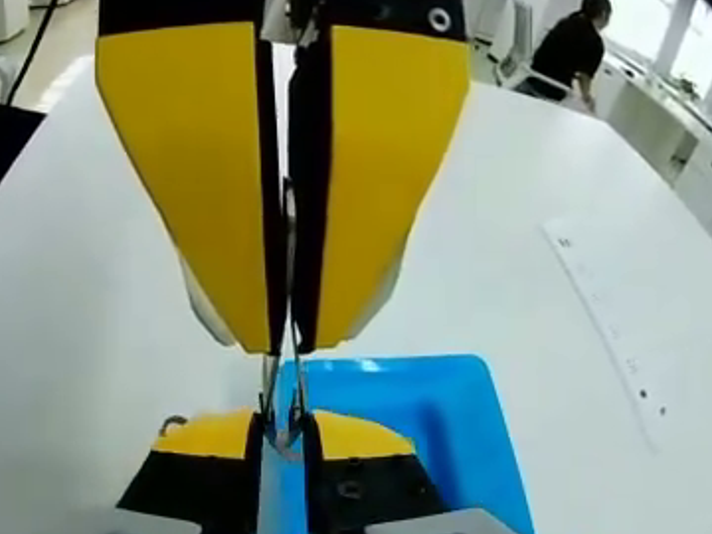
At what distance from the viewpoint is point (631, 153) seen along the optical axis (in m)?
0.833

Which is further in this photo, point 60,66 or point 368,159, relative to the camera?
point 60,66

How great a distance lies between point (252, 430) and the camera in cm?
9.3

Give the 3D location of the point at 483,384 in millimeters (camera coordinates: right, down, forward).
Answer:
(75, 69, 229)

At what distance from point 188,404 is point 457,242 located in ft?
0.923

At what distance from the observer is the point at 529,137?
0.655 m

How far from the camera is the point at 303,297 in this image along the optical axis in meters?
0.065

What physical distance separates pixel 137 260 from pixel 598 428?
39.0 cm

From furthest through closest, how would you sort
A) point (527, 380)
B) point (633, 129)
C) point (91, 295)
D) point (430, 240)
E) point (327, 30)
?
1. point (633, 129)
2. point (430, 240)
3. point (527, 380)
4. point (91, 295)
5. point (327, 30)

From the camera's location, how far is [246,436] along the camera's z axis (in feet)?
0.295

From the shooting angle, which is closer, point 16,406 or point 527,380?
point 16,406

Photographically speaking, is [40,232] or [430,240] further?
[430,240]

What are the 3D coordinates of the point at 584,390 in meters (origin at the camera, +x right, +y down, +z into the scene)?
(0.198, 0.108, 0.311)

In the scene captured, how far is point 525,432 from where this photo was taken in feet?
0.891

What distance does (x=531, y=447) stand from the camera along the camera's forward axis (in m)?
0.264

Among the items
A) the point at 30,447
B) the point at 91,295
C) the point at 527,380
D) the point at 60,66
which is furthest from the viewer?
the point at 60,66

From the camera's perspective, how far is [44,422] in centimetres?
17.9

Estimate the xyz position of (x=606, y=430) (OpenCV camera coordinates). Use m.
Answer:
(0.214, 0.140, 0.288)

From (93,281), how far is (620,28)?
17.130 ft

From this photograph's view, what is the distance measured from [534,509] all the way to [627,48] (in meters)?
5.233

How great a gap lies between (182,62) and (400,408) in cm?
24.6

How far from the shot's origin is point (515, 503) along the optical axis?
0.183 m

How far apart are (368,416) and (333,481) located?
0.177m
